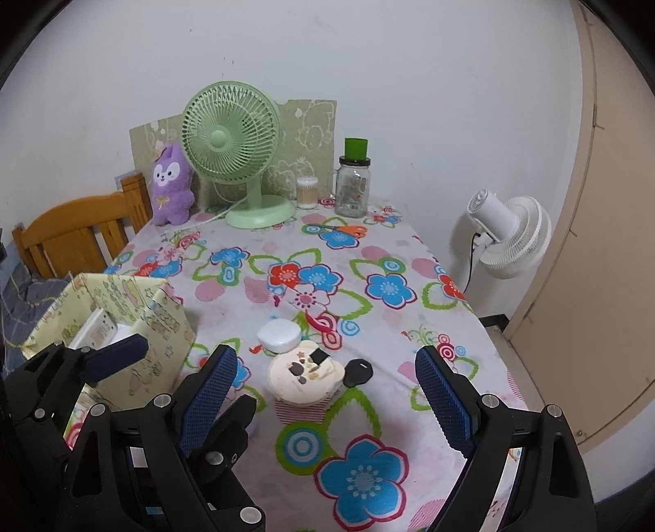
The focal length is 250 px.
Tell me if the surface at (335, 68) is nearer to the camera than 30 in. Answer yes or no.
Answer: Yes
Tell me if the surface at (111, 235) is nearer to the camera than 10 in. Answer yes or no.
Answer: No
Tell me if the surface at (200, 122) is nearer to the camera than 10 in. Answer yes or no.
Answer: No
